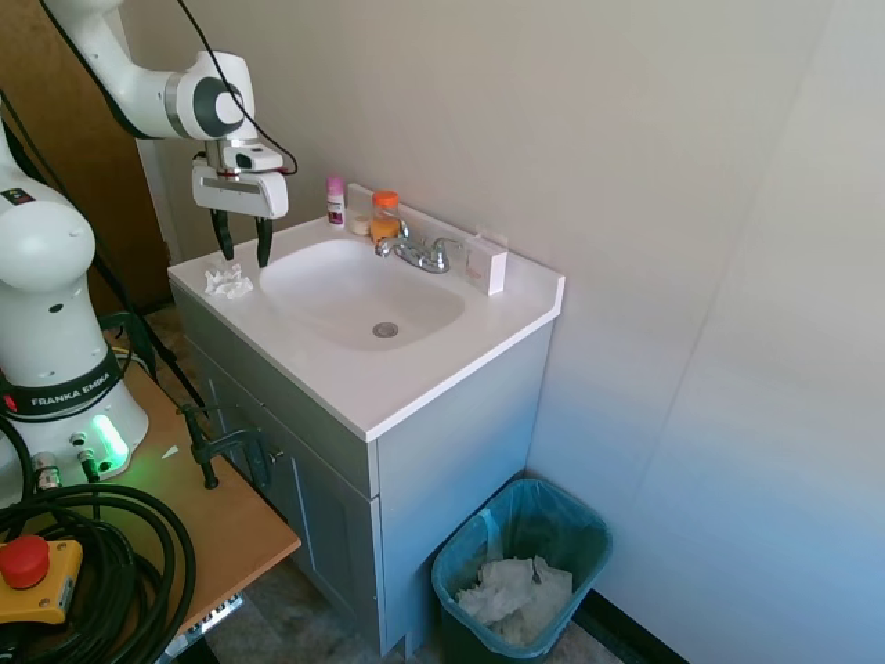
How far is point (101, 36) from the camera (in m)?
0.722
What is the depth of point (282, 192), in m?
0.929
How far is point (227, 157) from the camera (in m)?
0.896
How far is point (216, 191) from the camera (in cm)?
96.6
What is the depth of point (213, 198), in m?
0.975
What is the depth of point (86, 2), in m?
0.623
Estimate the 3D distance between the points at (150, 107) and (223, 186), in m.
0.183
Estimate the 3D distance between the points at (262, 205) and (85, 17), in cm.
34.1
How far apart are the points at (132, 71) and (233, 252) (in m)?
0.338
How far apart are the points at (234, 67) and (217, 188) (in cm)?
20.7
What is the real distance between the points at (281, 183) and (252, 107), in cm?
13.0
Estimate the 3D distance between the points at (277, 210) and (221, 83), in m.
0.206
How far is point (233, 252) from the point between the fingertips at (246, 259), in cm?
4.1
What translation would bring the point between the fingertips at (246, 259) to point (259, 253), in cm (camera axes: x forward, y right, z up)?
-3.7, 3.6, 0.5
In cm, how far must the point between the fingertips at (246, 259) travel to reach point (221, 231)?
6.6
